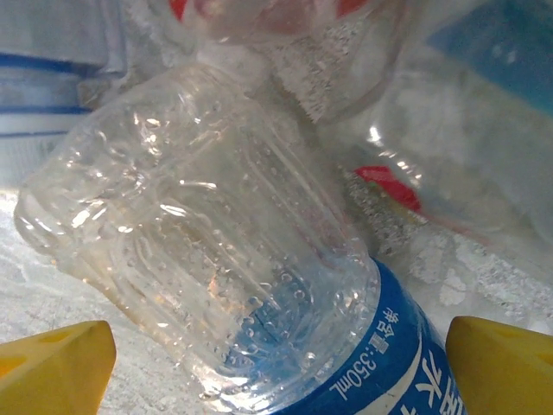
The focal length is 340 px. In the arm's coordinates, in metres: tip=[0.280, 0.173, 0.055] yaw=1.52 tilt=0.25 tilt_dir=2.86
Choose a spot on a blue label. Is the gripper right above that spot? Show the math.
Blue label: at (384, 363)
Spot straight below the gripper: (274, 277)
Gap right in the image ≈ 0.024 m
Gap up in the image ≈ -0.001 m
Image right, in the arm's axes = (cos(yaw), sin(yaw)) = (cos(1.52), sin(1.52)) = (0.051, 0.999)
Image up, in the arm's axes = (-sin(yaw), cos(yaw)) = (-0.999, 0.051)
Move = gap right × image right + gap up × image up = 0.024 × (0.051, 0.999) + (-0.001) × (-0.999, 0.051) = (0.002, 0.024) m
Goal = tip + move = (0.280, 0.173) + (0.002, 0.024) = (0.282, 0.197) m
Length of the move = √(0.002² + 0.024²) = 0.024 m
Lined up (within 0.02 m)? 0.024 ≥ 0.02, so no
